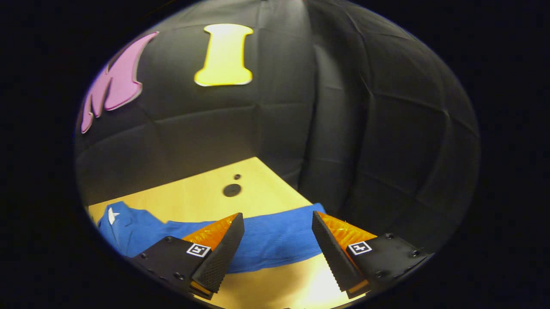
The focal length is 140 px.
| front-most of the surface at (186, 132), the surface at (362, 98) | surface at (186, 132) |
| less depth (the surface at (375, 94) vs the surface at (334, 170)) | surface at (375, 94) |
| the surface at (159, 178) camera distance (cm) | 37 |
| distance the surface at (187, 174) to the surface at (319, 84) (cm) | 67 |
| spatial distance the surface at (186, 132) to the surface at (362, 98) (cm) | 65 |
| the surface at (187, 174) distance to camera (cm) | 43 |
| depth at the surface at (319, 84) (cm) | 49 |
